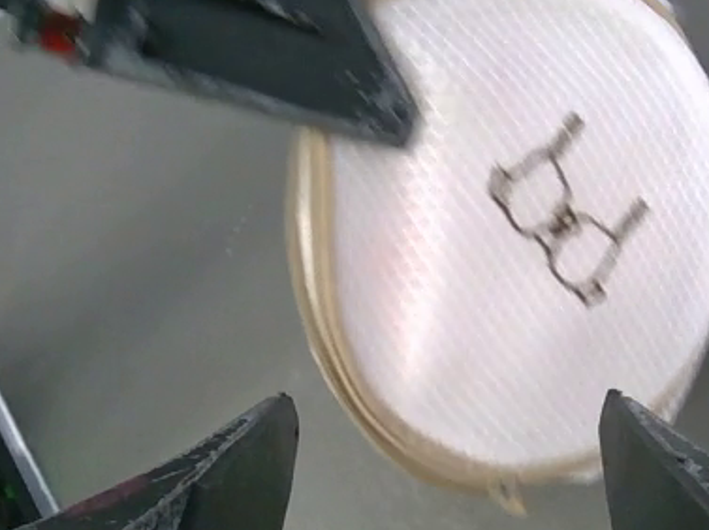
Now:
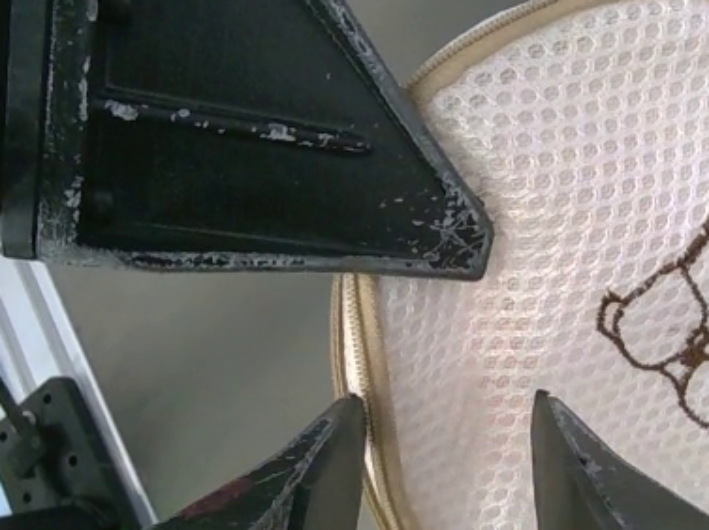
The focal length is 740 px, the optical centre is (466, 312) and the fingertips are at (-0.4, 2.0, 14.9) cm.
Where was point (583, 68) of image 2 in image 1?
out of view
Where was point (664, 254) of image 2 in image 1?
[539, 144]
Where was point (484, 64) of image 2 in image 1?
out of view
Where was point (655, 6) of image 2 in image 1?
out of view
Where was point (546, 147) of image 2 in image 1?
[457, 53]
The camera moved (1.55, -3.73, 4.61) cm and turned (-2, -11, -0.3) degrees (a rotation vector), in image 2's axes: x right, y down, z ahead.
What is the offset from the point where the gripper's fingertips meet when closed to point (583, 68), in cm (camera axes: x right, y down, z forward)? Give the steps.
Same point in image 1: out of view, so can't triangulate
Depth ≈ 14.8 cm
Right of the camera = (x - centre x) * depth / focal length = (583 - 466) * 14.8 / 740 = 2.3 cm
Down from the camera = (y - centre y) * depth / focal length = (68 - 312) * 14.8 / 740 = -4.9 cm
Offset = (right, down, depth) - fingertips = (2.3, -4.9, 14.8) - (-0.4, 2.0, 14.9) = (2.7, -6.9, -0.1) cm
Between the fingers? no
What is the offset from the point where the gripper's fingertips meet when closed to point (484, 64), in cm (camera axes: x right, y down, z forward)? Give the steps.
Same point in image 1: out of view, so can't triangulate
Depth ≈ 14.2 cm
Right of the camera = (x - centre x) * depth / focal length = (484 - 466) * 14.2 / 740 = 0.3 cm
Down from the camera = (y - centre y) * depth / focal length = (64 - 312) * 14.2 / 740 = -4.8 cm
Offset = (right, down, depth) - fingertips = (0.3, -4.8, 14.2) - (-0.4, 2.0, 14.9) = (0.7, -6.8, -0.7) cm
Between the fingers? no
